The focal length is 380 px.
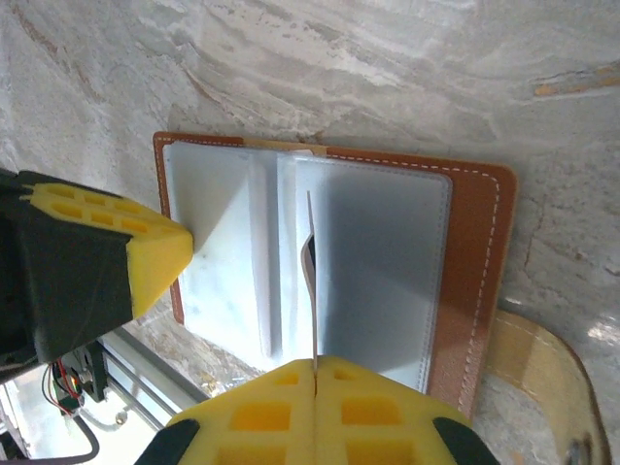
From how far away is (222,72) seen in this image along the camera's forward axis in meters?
0.15

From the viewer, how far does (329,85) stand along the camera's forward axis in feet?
0.40

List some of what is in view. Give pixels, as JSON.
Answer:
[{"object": "thin whitish credit card", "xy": [312, 282]}]

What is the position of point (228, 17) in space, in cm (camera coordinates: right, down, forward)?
(-3.0, -8.0, 14.0)

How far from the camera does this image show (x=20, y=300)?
0.13 metres

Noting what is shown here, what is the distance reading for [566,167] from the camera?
0.297 feet

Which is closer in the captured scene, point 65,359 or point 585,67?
point 585,67

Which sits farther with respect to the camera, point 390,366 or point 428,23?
point 390,366

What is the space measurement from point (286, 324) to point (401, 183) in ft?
0.25

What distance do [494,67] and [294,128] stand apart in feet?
0.22

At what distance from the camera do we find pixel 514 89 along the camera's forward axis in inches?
3.64

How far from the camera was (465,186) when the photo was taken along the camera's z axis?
0.339 ft

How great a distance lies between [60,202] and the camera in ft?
0.46

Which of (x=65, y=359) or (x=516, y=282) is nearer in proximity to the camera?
(x=516, y=282)

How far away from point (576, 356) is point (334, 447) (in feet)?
0.27

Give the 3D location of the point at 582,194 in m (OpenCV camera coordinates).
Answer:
(0.066, -0.009, 0.090)

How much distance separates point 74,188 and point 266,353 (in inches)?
4.27

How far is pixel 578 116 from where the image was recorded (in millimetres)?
86
